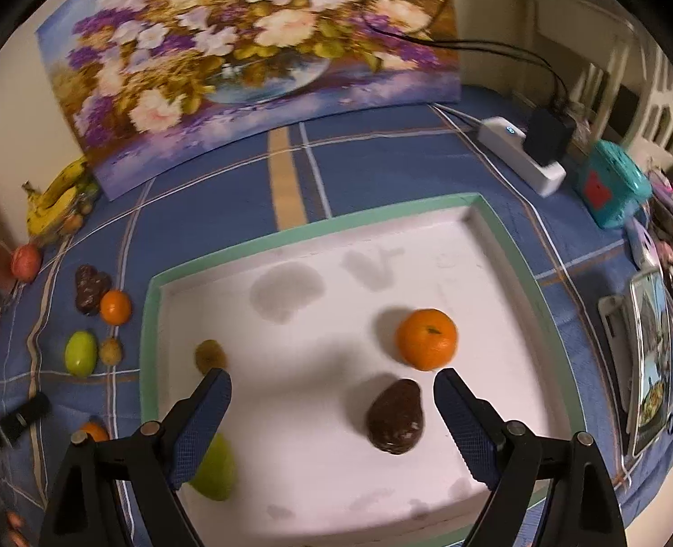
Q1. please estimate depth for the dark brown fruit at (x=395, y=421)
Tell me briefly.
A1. I'd say 130mm.

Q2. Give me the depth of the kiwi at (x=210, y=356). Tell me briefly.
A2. The camera is 168mm from the kiwi at (x=210, y=356).

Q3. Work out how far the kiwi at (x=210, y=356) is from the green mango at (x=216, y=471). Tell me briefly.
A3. About 78mm.

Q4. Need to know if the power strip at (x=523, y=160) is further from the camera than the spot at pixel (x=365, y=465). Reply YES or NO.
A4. YES

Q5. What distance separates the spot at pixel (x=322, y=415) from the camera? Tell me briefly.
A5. I'd estimate 160mm.

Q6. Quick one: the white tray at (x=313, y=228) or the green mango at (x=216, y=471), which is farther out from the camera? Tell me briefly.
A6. The white tray lies farther out.

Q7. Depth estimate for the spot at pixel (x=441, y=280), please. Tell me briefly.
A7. Depth: 199mm.

